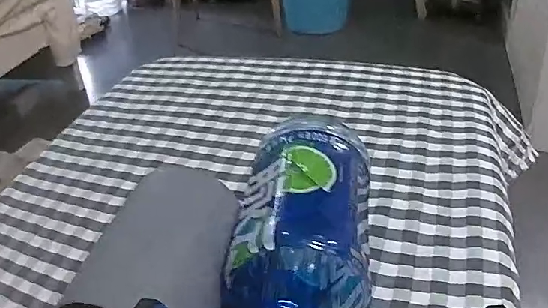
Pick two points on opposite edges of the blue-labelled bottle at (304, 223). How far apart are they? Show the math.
Actual size ≈ 6.2 cm
Endpoints: (237, 222), (367, 225)
Size in pixels = √((367 - 237)² + (225 - 222)²) = 130 px
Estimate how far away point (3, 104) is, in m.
1.594
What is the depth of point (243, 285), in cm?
20.6
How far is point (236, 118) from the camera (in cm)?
40.3
